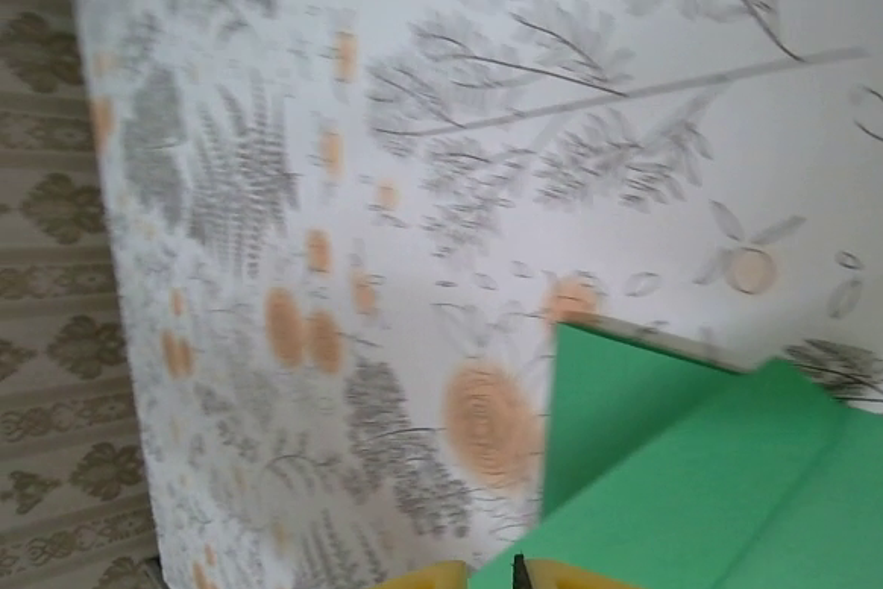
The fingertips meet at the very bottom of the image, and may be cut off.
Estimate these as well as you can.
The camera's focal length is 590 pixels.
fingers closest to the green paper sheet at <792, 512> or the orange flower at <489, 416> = green paper sheet
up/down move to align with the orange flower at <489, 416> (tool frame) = down by 1.0 inches
